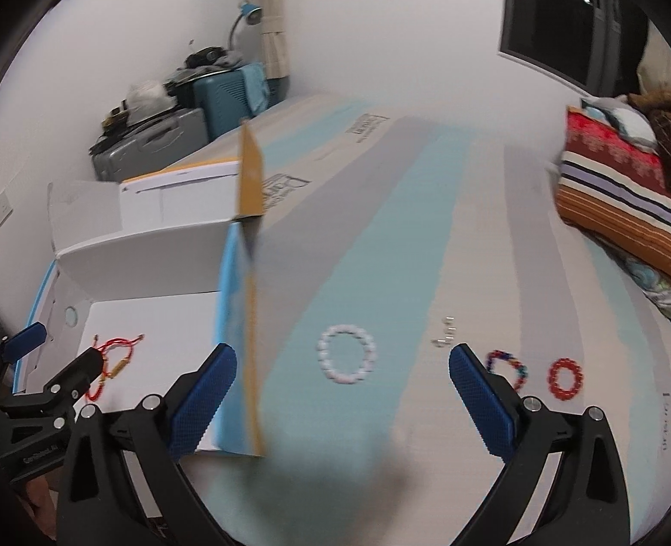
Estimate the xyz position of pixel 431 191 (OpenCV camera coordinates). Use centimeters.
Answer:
(23.2, -19.8, 59.2)

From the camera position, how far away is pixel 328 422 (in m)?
0.247

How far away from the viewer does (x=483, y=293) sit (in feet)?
1.218

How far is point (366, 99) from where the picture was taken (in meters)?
1.022

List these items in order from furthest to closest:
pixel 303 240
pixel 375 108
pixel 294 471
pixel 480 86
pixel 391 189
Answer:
pixel 375 108 → pixel 480 86 → pixel 391 189 → pixel 303 240 → pixel 294 471

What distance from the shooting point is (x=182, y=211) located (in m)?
0.465

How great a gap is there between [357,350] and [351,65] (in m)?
1.207

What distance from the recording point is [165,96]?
2.151 ft

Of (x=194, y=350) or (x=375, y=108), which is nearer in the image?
(x=194, y=350)

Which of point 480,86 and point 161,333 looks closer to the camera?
point 161,333

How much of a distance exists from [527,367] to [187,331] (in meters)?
0.468

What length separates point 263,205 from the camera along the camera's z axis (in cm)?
51.9

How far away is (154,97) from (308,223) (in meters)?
0.824

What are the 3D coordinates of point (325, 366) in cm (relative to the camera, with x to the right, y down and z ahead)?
(-1.1, 10.5, 28.7)

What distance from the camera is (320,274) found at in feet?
1.270

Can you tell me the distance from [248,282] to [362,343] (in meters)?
0.159

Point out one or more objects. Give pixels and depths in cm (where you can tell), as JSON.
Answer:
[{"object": "sheet", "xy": [381, 252], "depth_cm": 42.8}, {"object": "box wall", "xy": [248, 295]}, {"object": "multicolour bracelet", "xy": [508, 368]}, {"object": "red bead bracelet", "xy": [564, 378]}, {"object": "white bead bracelet", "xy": [347, 360]}]

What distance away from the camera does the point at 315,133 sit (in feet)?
2.735
